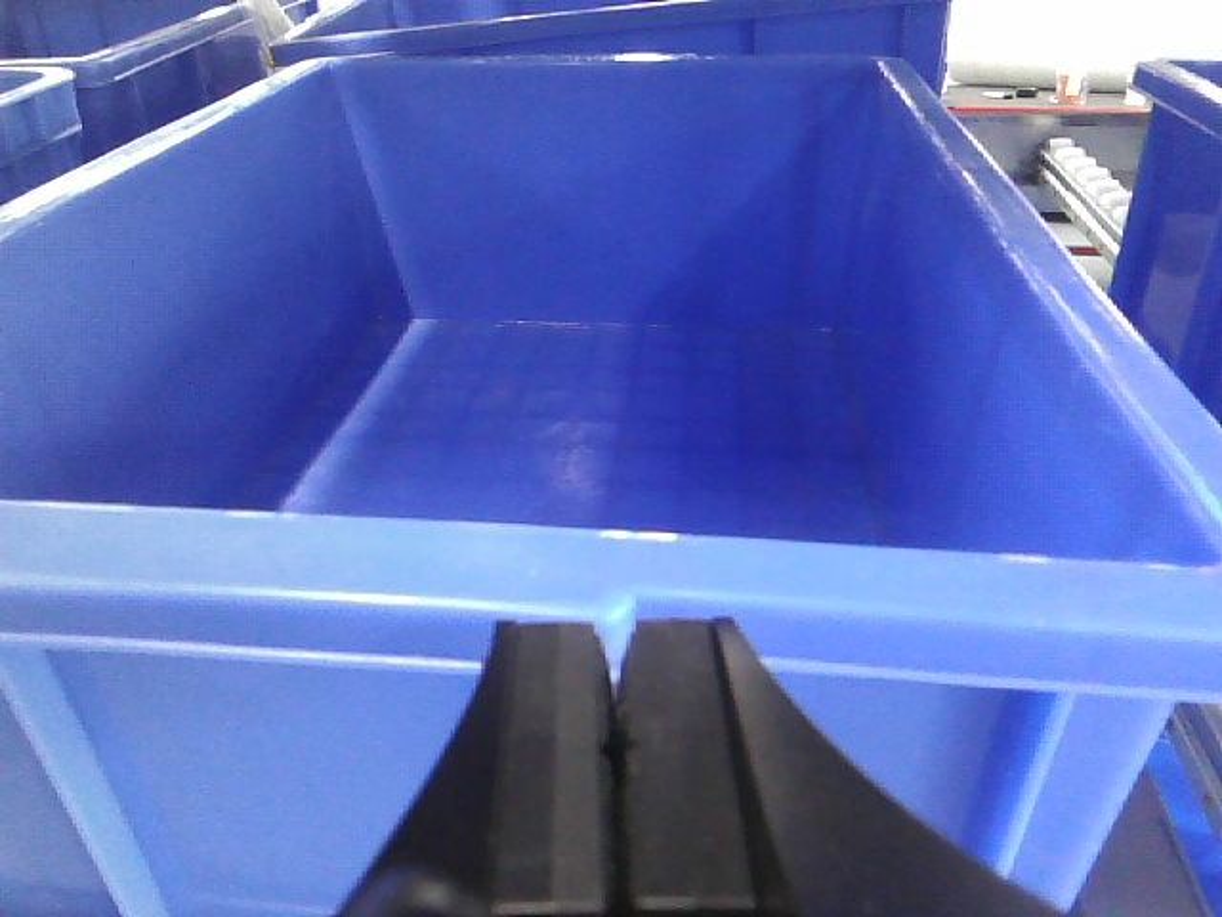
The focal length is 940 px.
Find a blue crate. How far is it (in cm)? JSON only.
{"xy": [905, 29], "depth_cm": 65.4}
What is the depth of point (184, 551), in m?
0.170
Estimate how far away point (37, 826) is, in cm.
23.1
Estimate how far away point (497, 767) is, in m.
0.082
